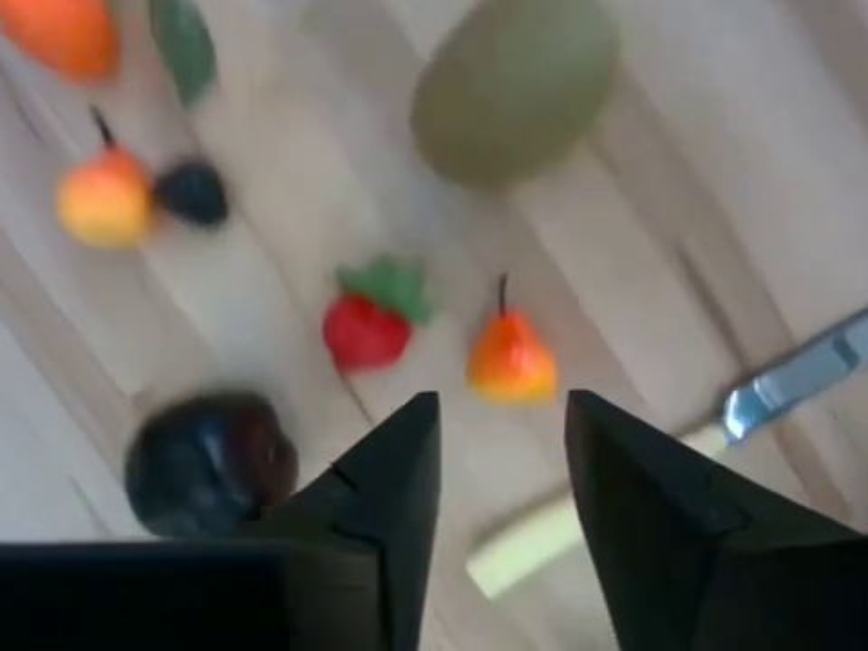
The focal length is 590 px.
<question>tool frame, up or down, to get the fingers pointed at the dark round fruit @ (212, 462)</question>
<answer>Move the gripper down.</answer>
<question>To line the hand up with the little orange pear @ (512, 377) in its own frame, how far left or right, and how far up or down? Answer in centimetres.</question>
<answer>Shift 1 centimetre right and 3 centimetres down.</answer>
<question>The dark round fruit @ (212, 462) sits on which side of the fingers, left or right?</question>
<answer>Left, I think.</answer>
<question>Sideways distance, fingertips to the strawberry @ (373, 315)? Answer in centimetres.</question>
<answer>Approximately 4 centimetres left.</answer>
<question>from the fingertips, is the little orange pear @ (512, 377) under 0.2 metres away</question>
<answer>yes</answer>
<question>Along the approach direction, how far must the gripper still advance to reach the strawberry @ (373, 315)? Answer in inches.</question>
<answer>Roughly 4 inches ahead of the tips.</answer>
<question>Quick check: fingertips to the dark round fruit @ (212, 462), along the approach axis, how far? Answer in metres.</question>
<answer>Close to 0.07 metres.</answer>
